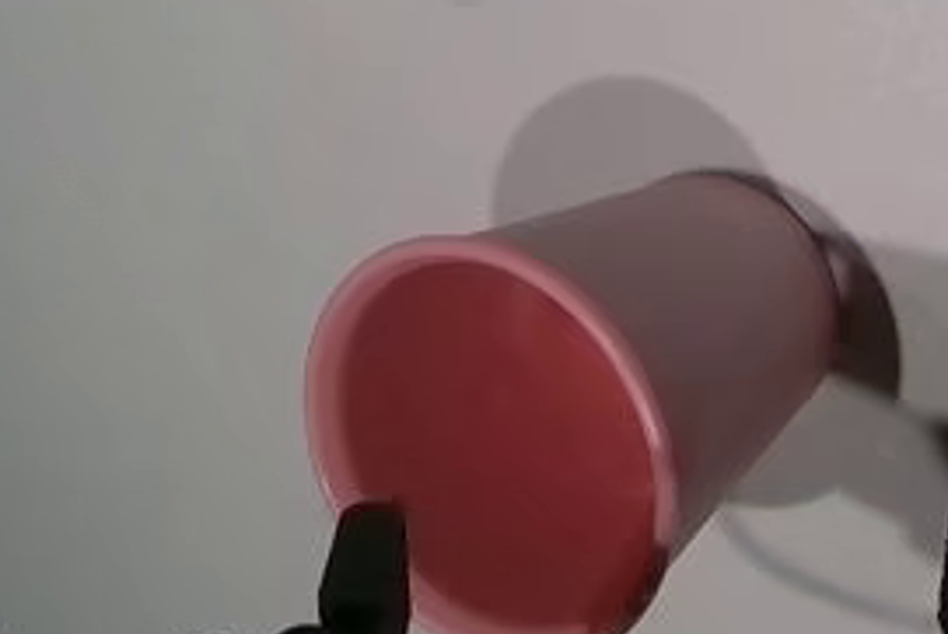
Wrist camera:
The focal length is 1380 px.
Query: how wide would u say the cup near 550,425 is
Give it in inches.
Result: About 2.4 inches across.
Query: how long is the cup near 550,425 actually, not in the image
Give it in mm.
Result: Roughly 93 millimetres at its longest.
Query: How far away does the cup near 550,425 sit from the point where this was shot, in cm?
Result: The cup near 550,425 sits about 25.4 centimetres away.
